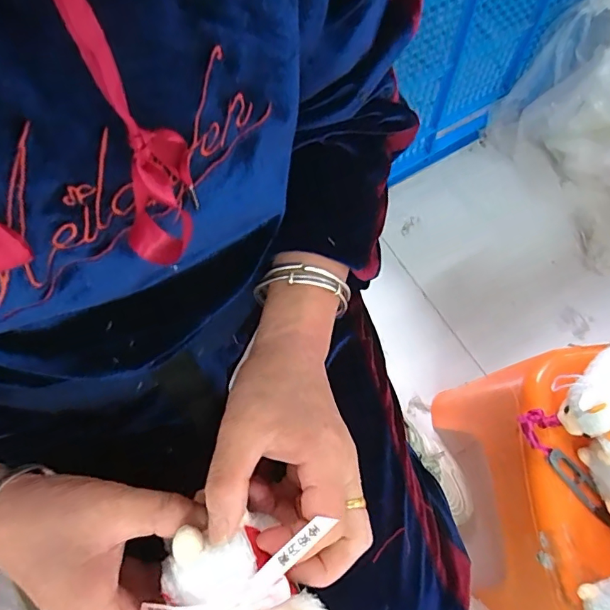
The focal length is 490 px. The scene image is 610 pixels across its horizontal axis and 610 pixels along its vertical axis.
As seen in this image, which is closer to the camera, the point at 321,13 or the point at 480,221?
the point at 321,13

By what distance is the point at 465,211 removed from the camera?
37.84 inches

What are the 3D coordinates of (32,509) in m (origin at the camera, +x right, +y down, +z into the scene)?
(-0.140, 0.106, 0.259)

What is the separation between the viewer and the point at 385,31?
0.328 meters

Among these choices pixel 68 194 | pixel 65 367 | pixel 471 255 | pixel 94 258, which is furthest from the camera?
pixel 471 255

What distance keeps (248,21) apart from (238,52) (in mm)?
14

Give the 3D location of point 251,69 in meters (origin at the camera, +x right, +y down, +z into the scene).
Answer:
(-0.025, -0.115, 0.249)

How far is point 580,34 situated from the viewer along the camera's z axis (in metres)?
0.808

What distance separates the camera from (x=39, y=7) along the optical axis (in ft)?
0.599

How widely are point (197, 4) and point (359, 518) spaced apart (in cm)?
26.1

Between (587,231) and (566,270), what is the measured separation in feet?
0.303

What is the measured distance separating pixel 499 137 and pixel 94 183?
3.011 ft

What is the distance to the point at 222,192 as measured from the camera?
0.925ft

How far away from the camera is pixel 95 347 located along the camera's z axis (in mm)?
334

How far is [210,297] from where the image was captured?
351mm

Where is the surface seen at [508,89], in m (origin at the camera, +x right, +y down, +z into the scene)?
(0.390, -0.409, 0.924)

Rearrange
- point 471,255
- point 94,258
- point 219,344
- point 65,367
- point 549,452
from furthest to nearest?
point 471,255
point 549,452
point 219,344
point 65,367
point 94,258

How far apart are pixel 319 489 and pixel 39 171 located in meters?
0.197

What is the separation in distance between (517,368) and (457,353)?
297 millimetres

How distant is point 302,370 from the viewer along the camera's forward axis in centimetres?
29.1

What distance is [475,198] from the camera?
97.0cm

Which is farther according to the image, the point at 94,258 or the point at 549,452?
the point at 549,452

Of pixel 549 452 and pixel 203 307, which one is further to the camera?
pixel 549 452
